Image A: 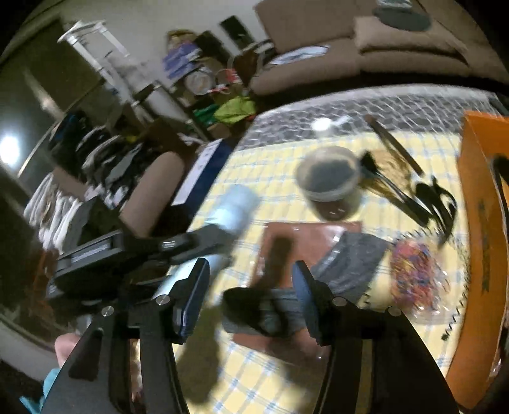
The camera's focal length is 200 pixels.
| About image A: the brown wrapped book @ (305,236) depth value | 238 mm |
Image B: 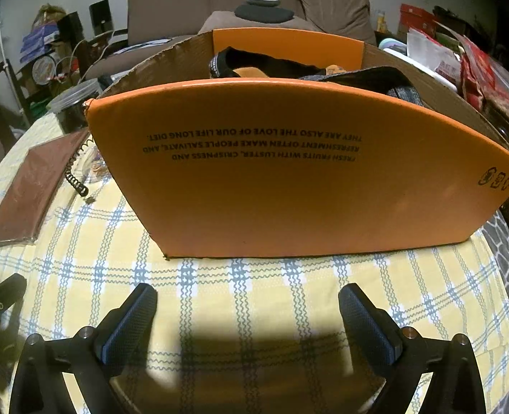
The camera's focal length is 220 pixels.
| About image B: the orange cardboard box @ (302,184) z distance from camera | 74 mm |
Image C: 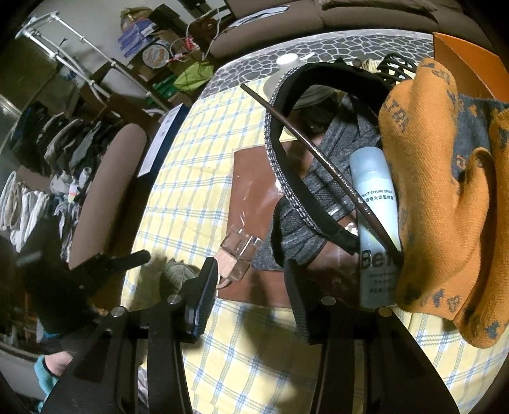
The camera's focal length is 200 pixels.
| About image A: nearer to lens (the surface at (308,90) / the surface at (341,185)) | the surface at (341,185) |
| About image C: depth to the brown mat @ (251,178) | 213 mm |
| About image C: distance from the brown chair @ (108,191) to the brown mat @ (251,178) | 664 mm |
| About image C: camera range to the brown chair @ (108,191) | 599 mm |
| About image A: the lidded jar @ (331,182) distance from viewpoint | 202 mm |
